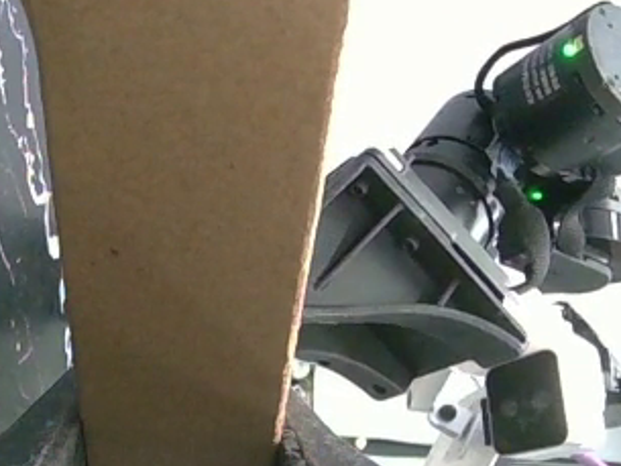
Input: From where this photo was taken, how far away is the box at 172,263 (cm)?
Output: 8.8
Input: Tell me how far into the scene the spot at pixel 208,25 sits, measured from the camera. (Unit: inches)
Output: 2.8
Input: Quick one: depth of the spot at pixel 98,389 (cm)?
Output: 10.4
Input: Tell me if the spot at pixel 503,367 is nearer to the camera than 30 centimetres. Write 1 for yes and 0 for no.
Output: 0
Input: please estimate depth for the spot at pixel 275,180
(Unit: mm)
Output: 82
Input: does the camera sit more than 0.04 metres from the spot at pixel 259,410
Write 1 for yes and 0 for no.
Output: 1
